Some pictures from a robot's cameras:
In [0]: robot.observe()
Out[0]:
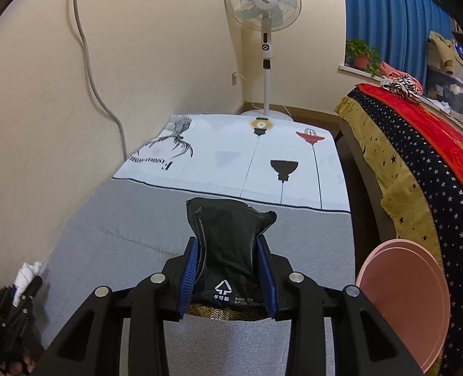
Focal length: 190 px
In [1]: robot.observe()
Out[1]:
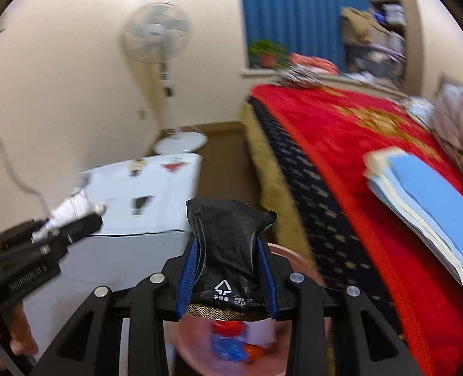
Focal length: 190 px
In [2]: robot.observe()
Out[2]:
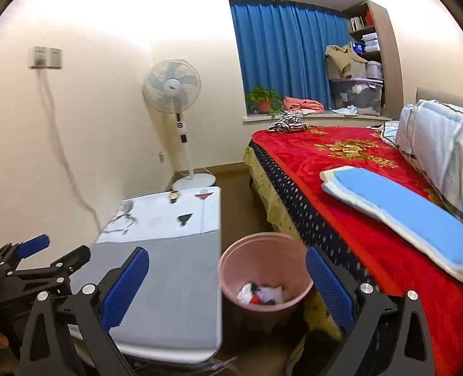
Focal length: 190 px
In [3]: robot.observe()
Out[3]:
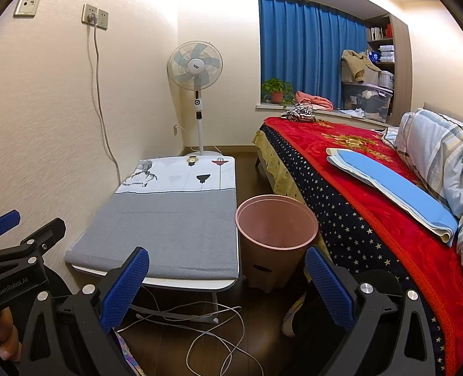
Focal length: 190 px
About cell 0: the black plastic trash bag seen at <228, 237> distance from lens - 0.119 metres
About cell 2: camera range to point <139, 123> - 1.152 metres
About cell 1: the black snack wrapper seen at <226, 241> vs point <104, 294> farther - The black snack wrapper seen at <226, 241>
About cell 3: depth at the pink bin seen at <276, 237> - 0.701 metres
